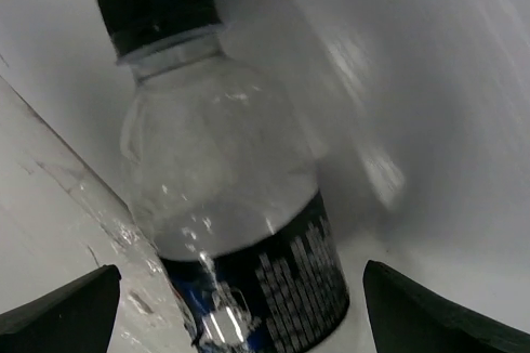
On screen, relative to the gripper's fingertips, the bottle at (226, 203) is higher.
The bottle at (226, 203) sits 1.7 inches from the gripper's fingertips.
